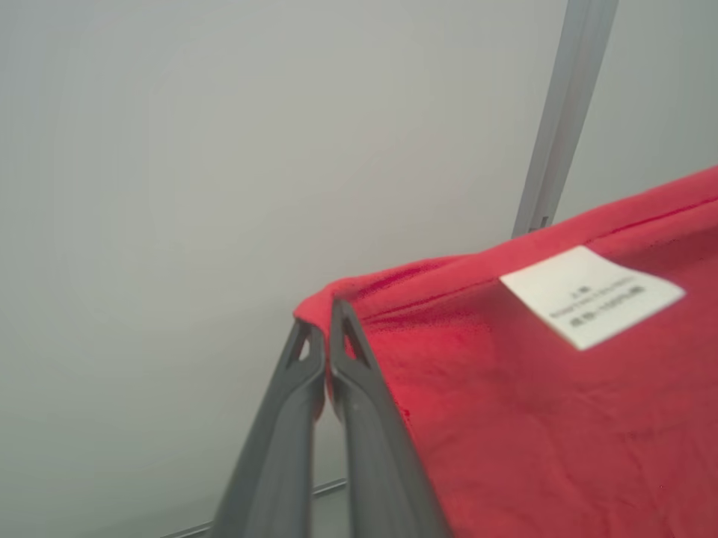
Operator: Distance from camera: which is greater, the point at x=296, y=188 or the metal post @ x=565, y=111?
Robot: metal post @ x=565, y=111
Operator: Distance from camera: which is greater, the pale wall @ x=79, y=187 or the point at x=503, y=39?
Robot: point at x=503, y=39
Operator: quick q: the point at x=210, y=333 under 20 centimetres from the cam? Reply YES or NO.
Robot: NO
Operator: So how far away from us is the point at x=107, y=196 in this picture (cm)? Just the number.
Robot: 28.0
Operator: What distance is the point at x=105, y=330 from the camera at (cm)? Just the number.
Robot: 34.2
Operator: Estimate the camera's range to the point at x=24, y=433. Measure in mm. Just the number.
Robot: 370
